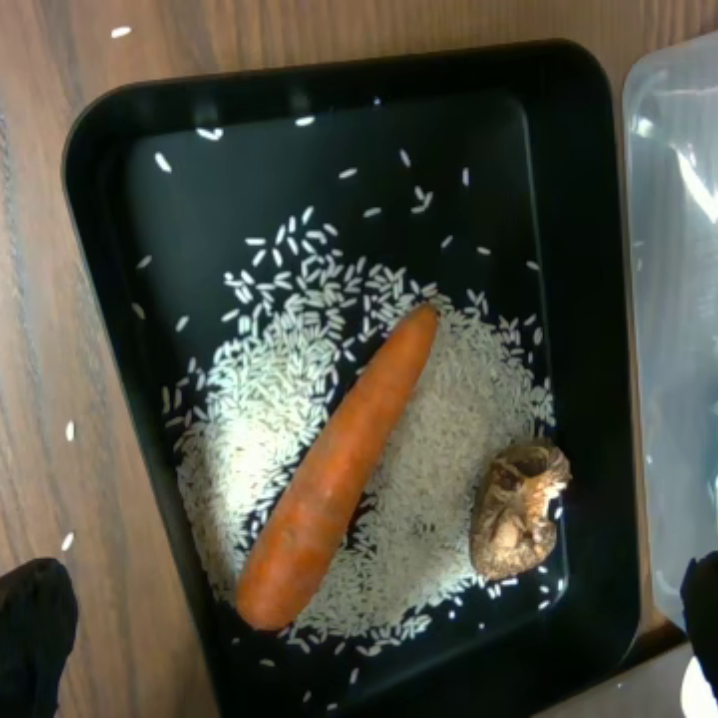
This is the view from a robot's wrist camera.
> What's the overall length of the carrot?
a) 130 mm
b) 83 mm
a
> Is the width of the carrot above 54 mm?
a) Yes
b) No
b
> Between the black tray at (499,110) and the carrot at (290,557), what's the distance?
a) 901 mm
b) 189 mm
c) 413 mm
b
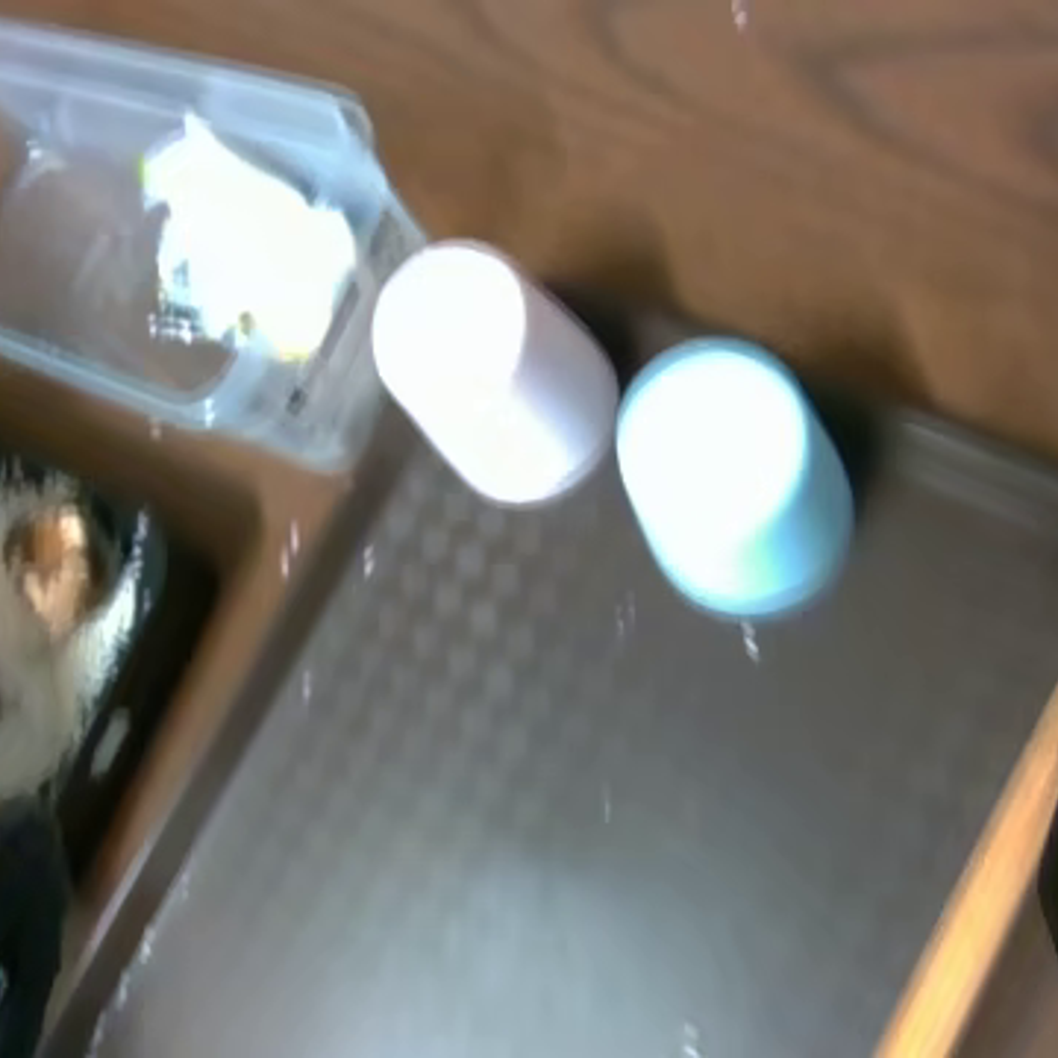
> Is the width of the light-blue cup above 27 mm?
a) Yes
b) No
a
